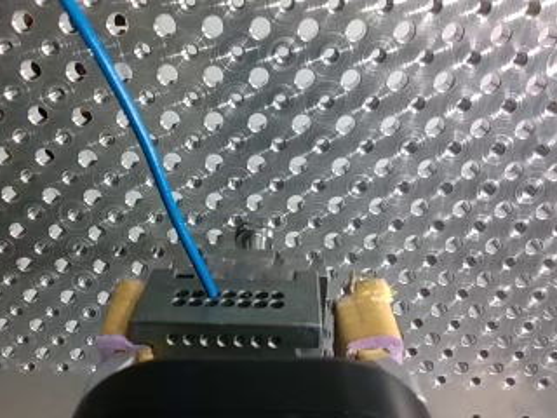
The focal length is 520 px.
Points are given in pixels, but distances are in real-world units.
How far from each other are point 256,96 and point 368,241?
92 mm

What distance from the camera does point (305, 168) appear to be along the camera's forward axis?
25.0cm

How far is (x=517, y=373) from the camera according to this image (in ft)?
1.011

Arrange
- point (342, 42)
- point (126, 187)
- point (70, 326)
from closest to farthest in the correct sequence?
point (342, 42) < point (126, 187) < point (70, 326)

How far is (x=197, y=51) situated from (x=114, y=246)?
10.8cm

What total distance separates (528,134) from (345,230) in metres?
0.092

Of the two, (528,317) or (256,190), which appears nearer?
(256,190)

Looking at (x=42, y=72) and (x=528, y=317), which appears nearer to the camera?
(x=42, y=72)

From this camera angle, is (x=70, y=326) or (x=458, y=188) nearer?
(x=458, y=188)

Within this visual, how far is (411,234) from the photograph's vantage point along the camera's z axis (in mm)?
267

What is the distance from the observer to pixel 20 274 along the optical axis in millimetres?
270

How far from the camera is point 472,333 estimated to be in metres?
0.295

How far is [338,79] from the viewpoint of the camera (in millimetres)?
233

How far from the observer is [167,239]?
264 millimetres

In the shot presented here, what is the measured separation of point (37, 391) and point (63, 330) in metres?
0.052

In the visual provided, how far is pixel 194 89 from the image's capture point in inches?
9.14

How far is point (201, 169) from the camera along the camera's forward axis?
248 millimetres

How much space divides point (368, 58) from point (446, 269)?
11.7cm

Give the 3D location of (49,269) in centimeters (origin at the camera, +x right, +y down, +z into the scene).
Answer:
(-12.1, 3.2, 27.0)

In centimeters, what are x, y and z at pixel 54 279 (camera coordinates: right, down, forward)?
(-11.9, 3.8, 27.2)

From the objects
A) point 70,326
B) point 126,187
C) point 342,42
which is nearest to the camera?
point 342,42

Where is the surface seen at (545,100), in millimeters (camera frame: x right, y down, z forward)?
(117, -48, 240)

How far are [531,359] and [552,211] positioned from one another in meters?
0.093
